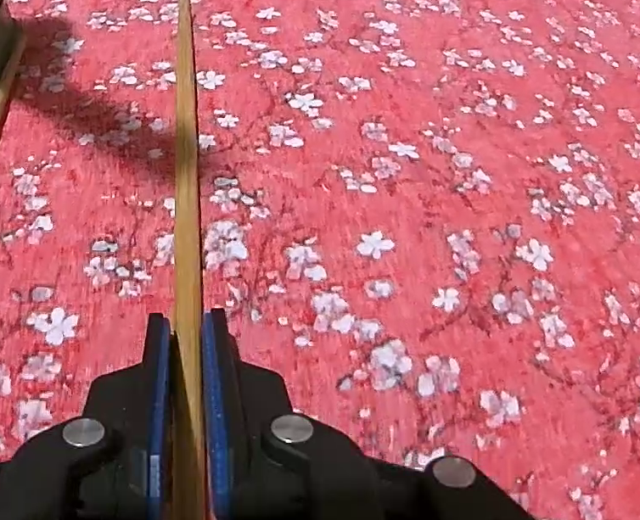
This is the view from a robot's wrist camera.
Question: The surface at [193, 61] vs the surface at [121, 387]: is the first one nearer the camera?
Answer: no

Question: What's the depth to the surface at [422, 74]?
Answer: About 8.3 in from the camera.

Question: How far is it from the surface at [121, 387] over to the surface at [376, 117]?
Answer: Close to 5.5 in.

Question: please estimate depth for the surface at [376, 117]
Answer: The surface at [376, 117] sits about 7.5 in away.

